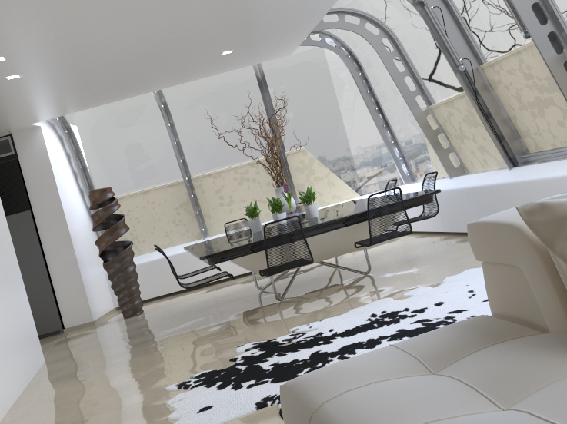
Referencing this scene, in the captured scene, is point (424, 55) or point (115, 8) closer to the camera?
point (115, 8)

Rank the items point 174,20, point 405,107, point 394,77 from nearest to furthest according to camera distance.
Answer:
point 174,20 < point 394,77 < point 405,107

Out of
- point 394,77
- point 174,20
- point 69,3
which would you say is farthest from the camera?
point 394,77

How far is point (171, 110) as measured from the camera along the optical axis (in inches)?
416

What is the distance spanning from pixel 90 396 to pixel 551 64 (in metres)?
4.78

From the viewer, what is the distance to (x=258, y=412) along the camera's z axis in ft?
12.6

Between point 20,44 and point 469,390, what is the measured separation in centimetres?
505

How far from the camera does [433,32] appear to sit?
738 centimetres

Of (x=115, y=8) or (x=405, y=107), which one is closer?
(x=115, y=8)

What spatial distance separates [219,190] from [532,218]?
8.98 metres

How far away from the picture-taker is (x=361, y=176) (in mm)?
11005

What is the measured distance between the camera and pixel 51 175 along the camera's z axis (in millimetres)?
9745

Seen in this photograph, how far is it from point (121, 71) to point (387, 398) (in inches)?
250

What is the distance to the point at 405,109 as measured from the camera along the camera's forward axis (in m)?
9.85

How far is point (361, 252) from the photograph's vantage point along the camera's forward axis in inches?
385

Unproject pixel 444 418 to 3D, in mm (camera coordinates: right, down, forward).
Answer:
(419, 538, 1779)

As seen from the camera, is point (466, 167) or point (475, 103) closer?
point (475, 103)

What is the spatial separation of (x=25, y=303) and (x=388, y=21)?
217 inches

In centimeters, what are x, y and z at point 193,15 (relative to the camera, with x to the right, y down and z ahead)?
(-82, -179, 619)

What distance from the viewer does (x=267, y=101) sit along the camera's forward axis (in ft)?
33.7

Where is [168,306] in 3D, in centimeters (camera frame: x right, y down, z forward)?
(-159, 131, 965)

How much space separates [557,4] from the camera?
5852mm

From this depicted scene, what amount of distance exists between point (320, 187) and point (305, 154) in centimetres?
61
